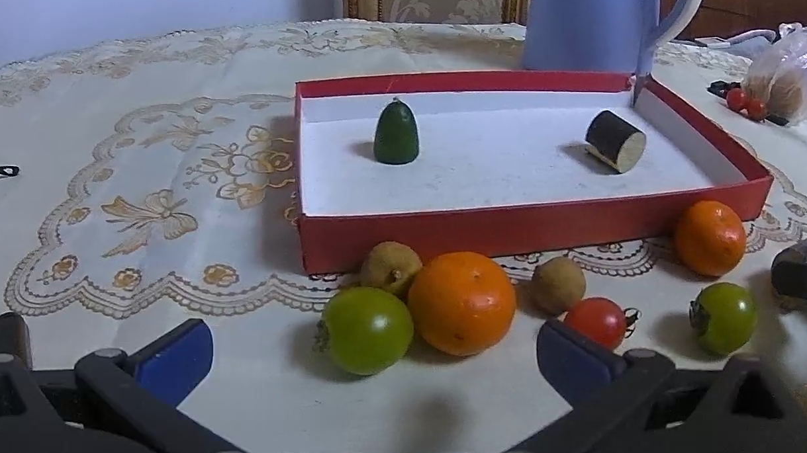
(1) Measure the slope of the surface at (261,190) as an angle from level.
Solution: 0 degrees
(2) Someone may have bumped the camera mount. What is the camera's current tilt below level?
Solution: 36 degrees
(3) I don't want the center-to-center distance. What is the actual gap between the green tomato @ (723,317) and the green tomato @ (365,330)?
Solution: 13 cm
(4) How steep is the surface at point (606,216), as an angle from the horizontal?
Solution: 84 degrees
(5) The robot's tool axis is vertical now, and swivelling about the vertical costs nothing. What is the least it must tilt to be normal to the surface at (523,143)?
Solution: 1 degree
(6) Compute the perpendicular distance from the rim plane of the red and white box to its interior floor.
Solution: 3 cm
